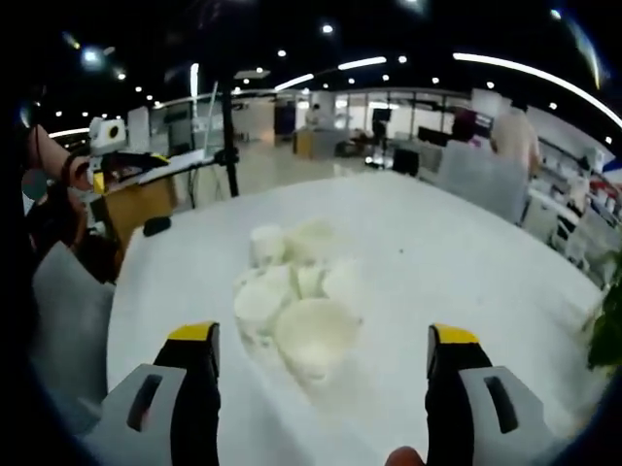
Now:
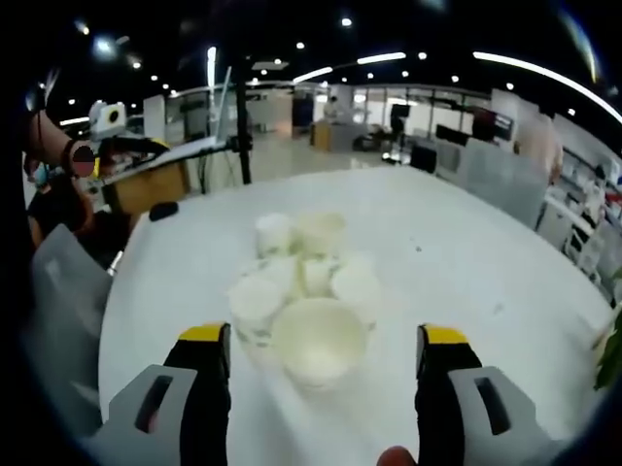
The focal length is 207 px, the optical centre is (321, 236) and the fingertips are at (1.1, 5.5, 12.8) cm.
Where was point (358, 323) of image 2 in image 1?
[348, 319]
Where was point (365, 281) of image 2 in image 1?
[354, 282]
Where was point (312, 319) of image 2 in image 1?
[308, 318]
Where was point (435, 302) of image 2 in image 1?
[420, 299]
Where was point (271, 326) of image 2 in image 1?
[273, 327]
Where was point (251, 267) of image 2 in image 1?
[249, 275]
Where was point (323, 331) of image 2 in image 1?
[318, 327]
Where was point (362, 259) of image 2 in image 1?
[351, 263]
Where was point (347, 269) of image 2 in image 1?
[337, 272]
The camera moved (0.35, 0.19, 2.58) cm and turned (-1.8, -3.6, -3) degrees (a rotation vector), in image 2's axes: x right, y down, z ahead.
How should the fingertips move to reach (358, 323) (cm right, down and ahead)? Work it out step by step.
In image 1: (348, 319)
Lens distortion: small
Without the rotation = (348, 319) rotated by (1.8, 3.6, 3) degrees = (357, 314)
Shift in y = 314 - 323 = -9 px, too small to triangulate
Depth: about 15.4 cm
Right of the camera: about 2.9 cm
Down from the camera: about 7.1 cm
Offset = (right, down, depth) - fingertips = (2.9, 7.1, 15.4) - (1.1, 5.5, 12.8) = (1.8, 1.6, 2.6) cm
Between the fingers? no
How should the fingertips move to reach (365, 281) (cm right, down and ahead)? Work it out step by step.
In image 1: (354, 282)
Lens distortion: small
Without the rotation = (354, 282) rotated by (1.8, 3.6, 3) degrees = (365, 278)
Shift in y = 278 - 281 = -3 px, too small to triangulate
Depth: about 18.6 cm
Right of the camera: about 4.1 cm
Down from the camera: about 4.2 cm
Offset = (right, down, depth) - fingertips = (4.1, 4.2, 18.6) - (1.1, 5.5, 12.8) = (3.0, -1.3, 5.8) cm
Between the fingers? no
